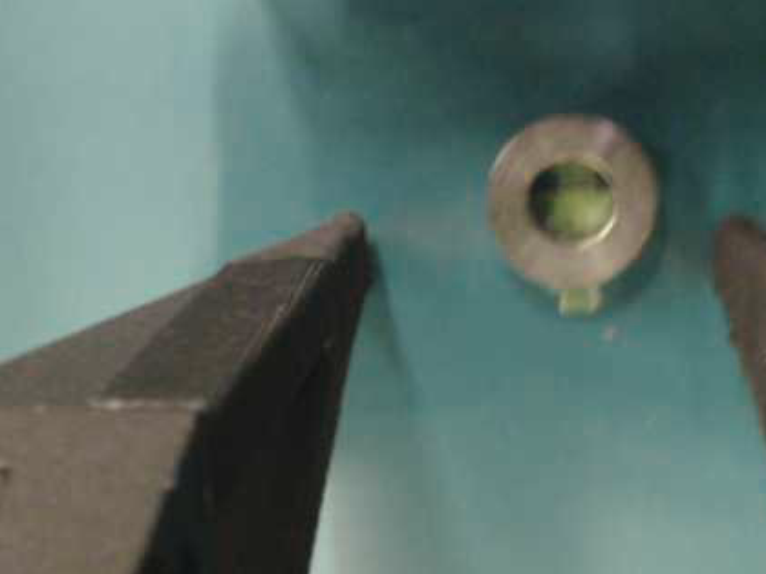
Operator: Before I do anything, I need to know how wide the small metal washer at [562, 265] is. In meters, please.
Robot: about 0.023 meters
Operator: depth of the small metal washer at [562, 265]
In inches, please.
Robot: about 6.4 inches
